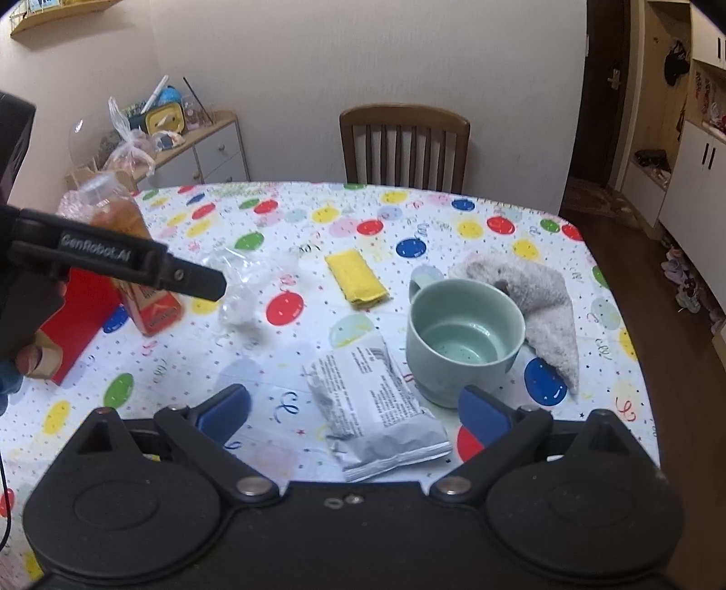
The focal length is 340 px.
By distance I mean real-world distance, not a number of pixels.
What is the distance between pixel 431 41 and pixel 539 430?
118.5 cm

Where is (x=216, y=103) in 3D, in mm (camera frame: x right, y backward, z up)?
(-564, -1088, 830)

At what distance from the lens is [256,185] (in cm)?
60.9

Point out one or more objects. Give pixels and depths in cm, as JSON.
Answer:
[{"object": "balloon-print tablecloth", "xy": [317, 213], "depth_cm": 50.7}, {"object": "red box", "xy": [76, 317], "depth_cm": 31.5}, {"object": "pale green ceramic mug", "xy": [462, 336], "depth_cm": 28.8}]

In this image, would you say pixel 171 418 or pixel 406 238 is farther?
pixel 406 238

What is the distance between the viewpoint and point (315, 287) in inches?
15.09

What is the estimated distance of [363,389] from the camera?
234 mm

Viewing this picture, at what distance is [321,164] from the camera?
123.1 centimetres

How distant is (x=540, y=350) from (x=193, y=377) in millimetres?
332

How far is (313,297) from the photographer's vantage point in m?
0.372

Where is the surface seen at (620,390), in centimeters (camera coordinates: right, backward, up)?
(26.0, -25.1, -7.8)

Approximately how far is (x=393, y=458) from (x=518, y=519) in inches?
7.26

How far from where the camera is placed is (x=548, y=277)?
0.312 metres

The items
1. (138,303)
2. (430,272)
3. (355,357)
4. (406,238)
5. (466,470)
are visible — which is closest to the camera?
(466,470)

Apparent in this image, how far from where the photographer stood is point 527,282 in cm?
28.9

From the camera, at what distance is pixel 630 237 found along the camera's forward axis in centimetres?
174.2

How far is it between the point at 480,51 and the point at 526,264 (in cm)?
96.4

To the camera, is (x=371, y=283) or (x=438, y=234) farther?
(x=438, y=234)
